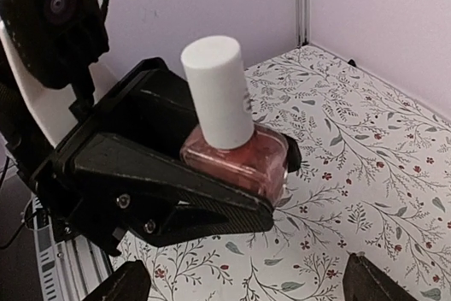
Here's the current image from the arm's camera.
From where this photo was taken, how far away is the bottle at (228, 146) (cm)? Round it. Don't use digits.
Nine centimetres.
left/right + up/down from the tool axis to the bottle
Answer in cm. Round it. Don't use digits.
Zero centimetres left and four centimetres up.
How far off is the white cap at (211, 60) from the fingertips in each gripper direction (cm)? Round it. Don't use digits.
One centimetre left, seven centimetres up and one centimetre forward.
